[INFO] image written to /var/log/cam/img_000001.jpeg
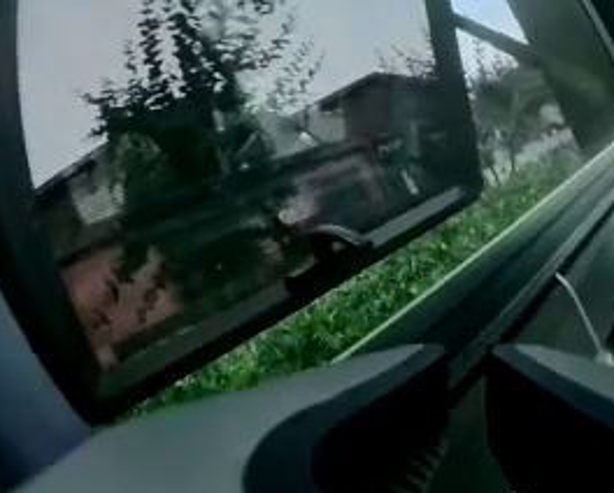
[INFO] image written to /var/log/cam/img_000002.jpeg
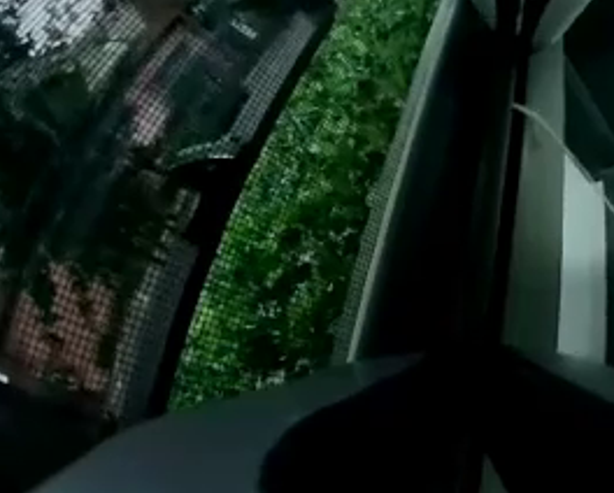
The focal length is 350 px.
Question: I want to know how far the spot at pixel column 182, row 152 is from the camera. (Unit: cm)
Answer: Roughly 39.1 centimeters.

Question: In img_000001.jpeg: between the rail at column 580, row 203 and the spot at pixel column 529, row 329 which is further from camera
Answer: The rail at column 580, row 203.

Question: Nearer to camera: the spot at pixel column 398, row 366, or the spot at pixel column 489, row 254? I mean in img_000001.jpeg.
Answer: The spot at pixel column 398, row 366.

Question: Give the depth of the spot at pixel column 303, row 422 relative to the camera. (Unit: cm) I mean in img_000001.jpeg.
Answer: Roughly 6.9 centimeters.

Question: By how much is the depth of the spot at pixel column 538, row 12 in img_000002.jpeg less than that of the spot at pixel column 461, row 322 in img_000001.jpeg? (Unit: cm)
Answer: 5.7 centimeters.

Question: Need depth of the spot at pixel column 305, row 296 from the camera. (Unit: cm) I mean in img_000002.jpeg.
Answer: Roughly 50.0 centimeters.

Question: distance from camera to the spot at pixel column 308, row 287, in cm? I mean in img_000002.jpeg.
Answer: Roughly 50.0 centimeters.

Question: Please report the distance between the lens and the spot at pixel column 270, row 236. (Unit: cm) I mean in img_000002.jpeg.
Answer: Roughly 65.0 centimeters.

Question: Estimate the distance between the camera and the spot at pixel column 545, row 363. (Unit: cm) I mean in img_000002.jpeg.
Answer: Roughly 8.1 centimeters.

